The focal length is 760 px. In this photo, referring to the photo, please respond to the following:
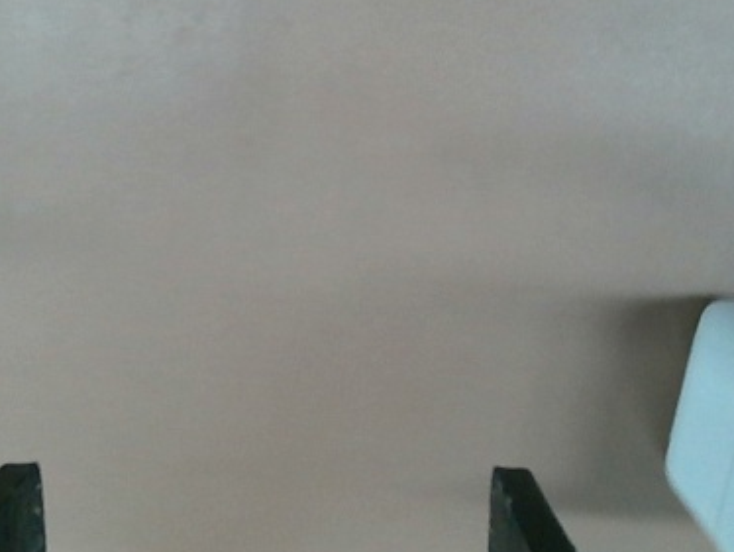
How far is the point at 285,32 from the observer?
487 millimetres

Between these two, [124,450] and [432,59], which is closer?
[432,59]

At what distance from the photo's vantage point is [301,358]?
54.6cm

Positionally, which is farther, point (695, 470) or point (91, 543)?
point (91, 543)

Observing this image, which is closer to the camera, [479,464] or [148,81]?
[148,81]

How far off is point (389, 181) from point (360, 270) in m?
0.07

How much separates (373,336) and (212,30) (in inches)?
9.31

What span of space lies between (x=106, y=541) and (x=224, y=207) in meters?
0.28

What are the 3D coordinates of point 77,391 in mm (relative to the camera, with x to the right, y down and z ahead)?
(-212, 85, 549)

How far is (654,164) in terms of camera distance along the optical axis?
1.693 ft

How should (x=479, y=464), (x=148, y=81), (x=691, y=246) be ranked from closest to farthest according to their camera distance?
(x=148, y=81) < (x=691, y=246) < (x=479, y=464)

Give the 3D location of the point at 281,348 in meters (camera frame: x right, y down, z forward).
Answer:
(-0.062, 0.051, 0.544)

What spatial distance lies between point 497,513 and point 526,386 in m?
0.42

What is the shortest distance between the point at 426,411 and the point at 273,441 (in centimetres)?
11.4

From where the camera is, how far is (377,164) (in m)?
0.51

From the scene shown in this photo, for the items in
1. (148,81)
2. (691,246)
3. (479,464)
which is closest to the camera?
(148,81)

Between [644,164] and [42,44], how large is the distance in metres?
0.41

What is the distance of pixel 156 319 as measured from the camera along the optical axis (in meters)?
0.54

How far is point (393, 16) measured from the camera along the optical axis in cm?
48.6

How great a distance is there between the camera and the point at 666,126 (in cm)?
51.0

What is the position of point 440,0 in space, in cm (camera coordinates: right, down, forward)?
(4.7, -17.8, 48.5)

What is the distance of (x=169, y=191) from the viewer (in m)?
0.51

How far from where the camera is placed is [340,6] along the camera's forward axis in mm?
483
